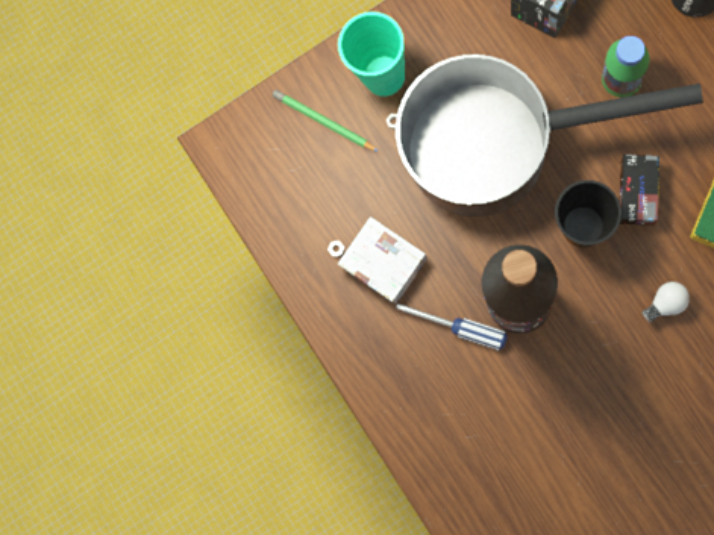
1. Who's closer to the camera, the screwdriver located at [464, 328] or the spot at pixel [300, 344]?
The screwdriver located at [464, 328]
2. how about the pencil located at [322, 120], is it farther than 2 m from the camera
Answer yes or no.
No
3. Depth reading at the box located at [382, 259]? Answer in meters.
1.20 m
